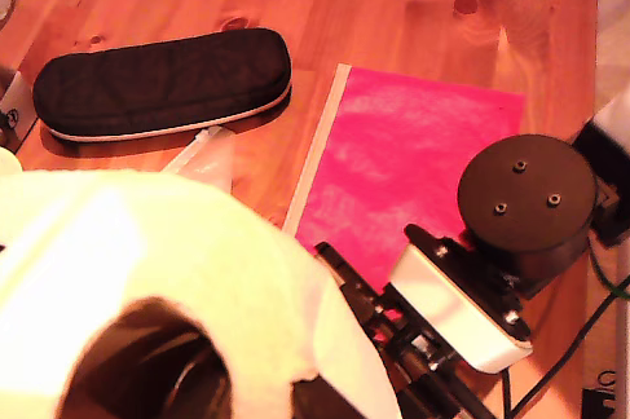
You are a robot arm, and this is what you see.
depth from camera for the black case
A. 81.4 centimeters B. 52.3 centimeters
B. 52.3 centimeters

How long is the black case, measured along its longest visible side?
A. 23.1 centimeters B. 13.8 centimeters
A. 23.1 centimeters

